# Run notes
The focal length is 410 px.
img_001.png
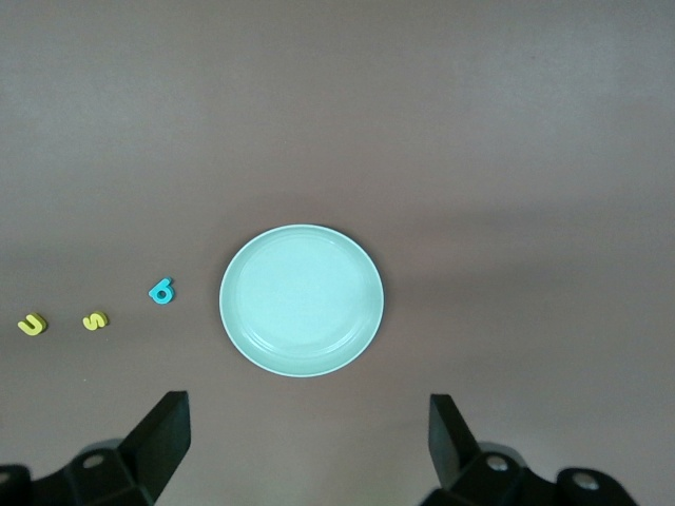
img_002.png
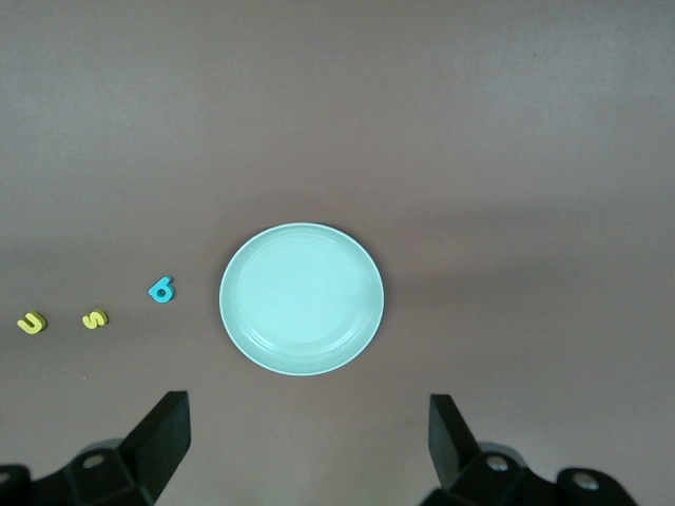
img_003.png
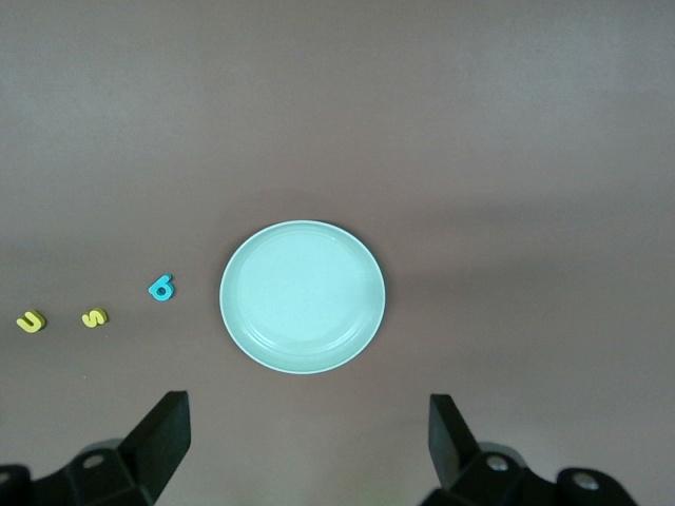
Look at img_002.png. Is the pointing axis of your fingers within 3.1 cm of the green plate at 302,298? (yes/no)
no

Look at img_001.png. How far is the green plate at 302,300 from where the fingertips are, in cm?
roughly 35.3 cm

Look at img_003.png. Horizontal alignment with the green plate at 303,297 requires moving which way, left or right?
Left, that's it.

